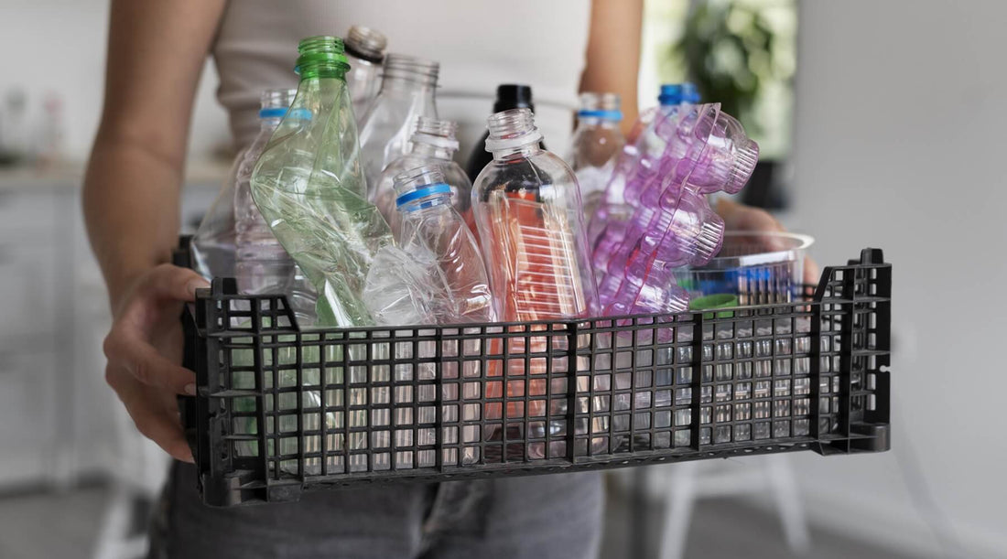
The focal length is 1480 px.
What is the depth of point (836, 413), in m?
0.82
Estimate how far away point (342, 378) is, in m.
0.74
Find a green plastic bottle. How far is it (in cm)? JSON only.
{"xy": [322, 188], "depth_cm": 78.1}
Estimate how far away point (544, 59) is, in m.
1.07
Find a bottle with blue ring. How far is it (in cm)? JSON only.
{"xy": [595, 145], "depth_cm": 100.7}
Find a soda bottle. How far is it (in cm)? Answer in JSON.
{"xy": [530, 257], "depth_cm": 78.7}
